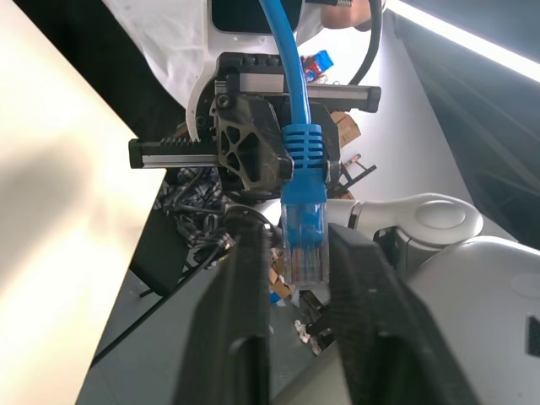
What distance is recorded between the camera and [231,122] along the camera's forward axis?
0.385 ft

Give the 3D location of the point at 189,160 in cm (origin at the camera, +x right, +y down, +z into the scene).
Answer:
(-4.2, -2.1, 16.7)

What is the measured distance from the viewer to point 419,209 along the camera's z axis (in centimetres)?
28.0

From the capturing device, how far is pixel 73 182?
1.216 ft

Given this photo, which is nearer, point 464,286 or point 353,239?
point 353,239

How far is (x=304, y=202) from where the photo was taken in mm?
92

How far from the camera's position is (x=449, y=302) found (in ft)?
0.65

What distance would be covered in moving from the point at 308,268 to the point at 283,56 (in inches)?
2.40

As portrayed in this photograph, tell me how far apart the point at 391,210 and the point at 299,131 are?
0.23 m

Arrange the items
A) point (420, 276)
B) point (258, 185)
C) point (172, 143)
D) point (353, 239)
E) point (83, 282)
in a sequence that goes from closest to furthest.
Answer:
1. point (353, 239)
2. point (258, 185)
3. point (172, 143)
4. point (420, 276)
5. point (83, 282)

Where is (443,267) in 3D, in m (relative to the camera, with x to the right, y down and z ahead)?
(0.114, 0.044, 0.222)

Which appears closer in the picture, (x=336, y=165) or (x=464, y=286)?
(x=336, y=165)

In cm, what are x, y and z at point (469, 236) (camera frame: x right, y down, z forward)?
(14.6, 2.5, 24.5)

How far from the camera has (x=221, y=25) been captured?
13.7 cm

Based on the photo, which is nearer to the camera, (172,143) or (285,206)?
(285,206)

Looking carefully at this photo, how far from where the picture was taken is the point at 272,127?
102 millimetres

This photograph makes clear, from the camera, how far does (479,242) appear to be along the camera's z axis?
0.23 m

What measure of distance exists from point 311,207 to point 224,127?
5.0cm

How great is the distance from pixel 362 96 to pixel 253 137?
8.0cm

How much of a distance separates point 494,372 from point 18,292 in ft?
1.00

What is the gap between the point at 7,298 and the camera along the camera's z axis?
0.23m

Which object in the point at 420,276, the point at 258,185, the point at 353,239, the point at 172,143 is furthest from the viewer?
the point at 420,276

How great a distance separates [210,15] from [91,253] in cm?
27.6
